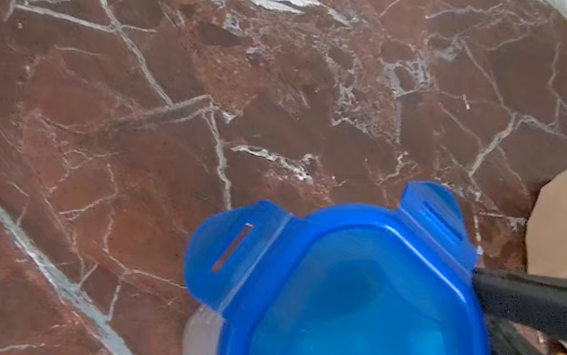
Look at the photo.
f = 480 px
Determine whether the surface at (1,17) or the surface at (423,62) is closer to the camera.
The surface at (1,17).
Estimate the camera's range to the surface at (292,193). Report lengths in centimetres.
Approximately 30.6 cm.
Seen from the camera, which is farther off, the surface at (413,280) or the surface at (539,68)?
The surface at (539,68).
Depth order question: does the surface at (21,113) come after the surface at (486,277) going away from the camera?
Yes.
Estimate the real-world distance between the surface at (292,193) and the surface at (1,17). Report lengths in centimetres.
Approximately 18.3 cm.
